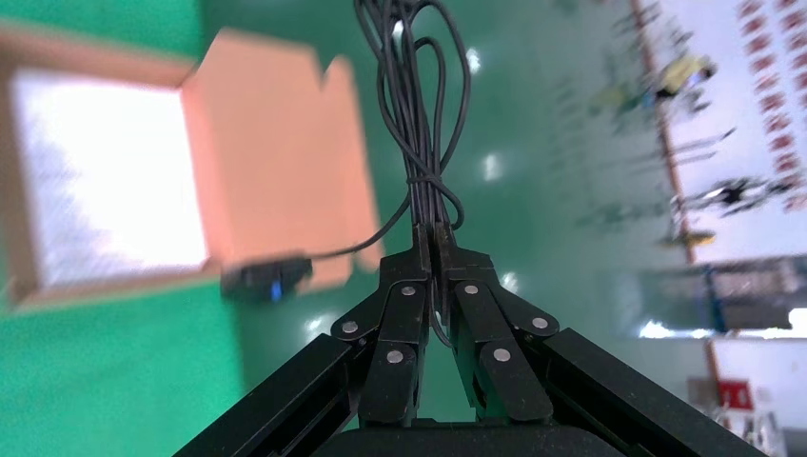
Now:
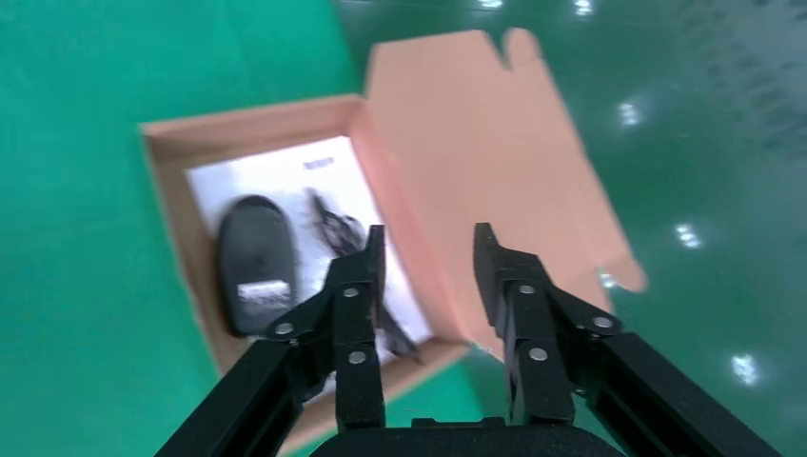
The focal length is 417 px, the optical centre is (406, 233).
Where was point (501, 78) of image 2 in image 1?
[317, 97]
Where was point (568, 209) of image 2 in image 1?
[344, 207]
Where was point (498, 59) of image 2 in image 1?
[317, 81]
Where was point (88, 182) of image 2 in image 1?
out of view
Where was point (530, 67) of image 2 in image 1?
[344, 97]
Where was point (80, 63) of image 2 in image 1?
out of view
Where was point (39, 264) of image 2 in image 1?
out of view
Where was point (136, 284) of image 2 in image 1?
out of view
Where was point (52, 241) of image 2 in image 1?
out of view
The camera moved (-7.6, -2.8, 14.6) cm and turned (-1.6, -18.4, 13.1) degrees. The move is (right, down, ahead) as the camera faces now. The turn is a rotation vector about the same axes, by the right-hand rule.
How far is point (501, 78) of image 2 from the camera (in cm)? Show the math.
Same point in image 1: (317, 97)
Lens distortion: small
Without the rotation = (317, 97) rotated by (1.6, 18.4, -13.1) degrees = (422, 96)
Disparity in x = 422 - 501 = -79 px
Pixels from centre = 422 - 406 = 16 px
Depth = (focal length * move right - pixels from centre * move ahead) / disparity = (417 * (-7.6) - 16 * 14.6) / (-79) = (-3169.2 - 233.6) / (-79) = -3402.8 / (-79) = 43.1 cm
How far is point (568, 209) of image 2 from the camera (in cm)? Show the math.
Same point in image 1: (344, 207)
Lens distortion: small
Without the rotation = (344, 207) rotated by (1.6, 18.4, -13.1) degrees = (472, 195)
Disparity in x = 472 - 568 = -96 px
Pixels from centre = 472 - 406 = 66 px
Depth = (focal length * move right - pixels from centre * move ahead) / disparity = (417 * (-7.6) - 66 * 14.6) / (-96) = (-3169.2 - 963.6) / (-96) = -4132.8 / (-96) = 43.1 cm
